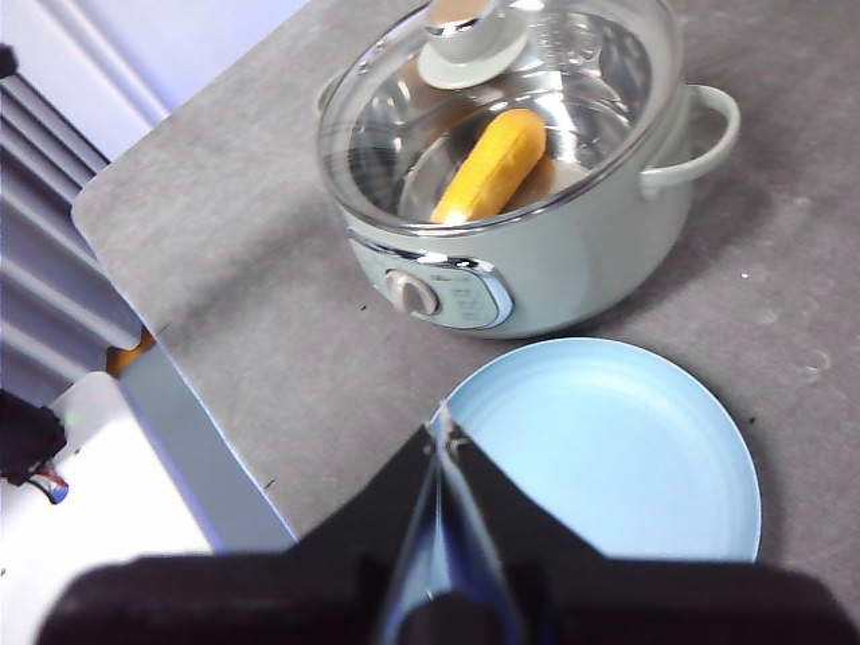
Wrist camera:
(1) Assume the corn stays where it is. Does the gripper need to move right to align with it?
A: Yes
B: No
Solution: A
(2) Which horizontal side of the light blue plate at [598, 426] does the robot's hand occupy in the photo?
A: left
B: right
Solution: A
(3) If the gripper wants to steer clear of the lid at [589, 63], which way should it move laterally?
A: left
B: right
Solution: A
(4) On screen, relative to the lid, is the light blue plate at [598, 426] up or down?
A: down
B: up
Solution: A
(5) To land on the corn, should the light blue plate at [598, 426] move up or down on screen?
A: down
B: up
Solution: B
